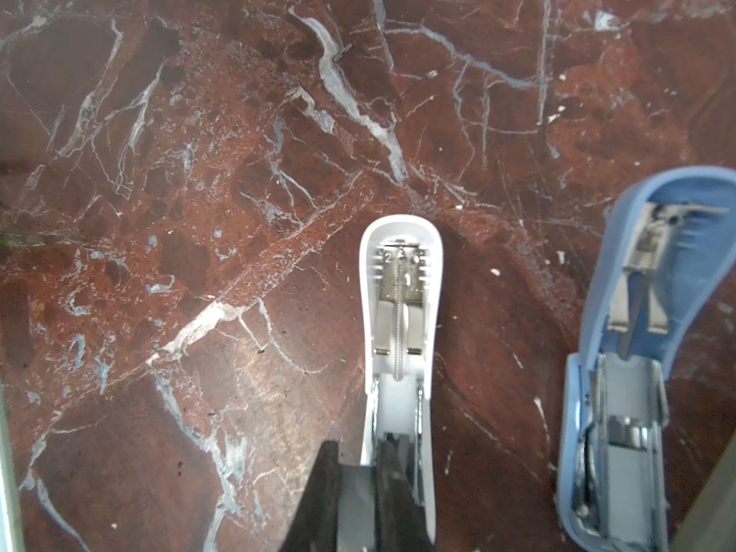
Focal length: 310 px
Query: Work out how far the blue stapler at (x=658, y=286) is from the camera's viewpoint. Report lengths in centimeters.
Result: 10.0
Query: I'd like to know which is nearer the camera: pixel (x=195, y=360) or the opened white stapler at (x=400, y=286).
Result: opened white stapler at (x=400, y=286)
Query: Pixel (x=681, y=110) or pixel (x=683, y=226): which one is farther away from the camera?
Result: pixel (x=681, y=110)
